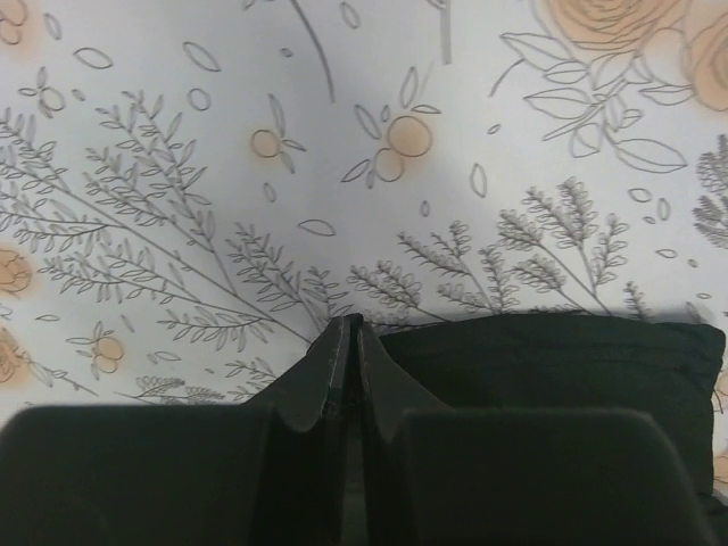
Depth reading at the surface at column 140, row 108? 131 millimeters
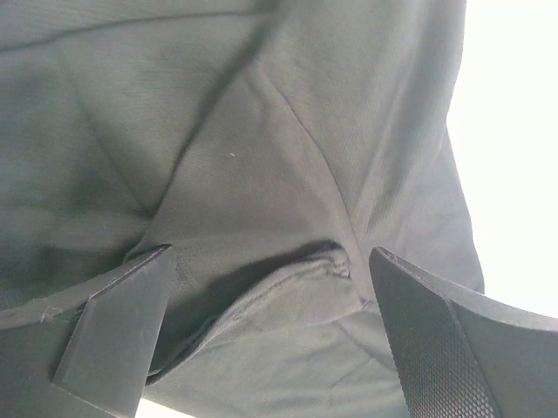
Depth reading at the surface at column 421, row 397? 96 millimeters
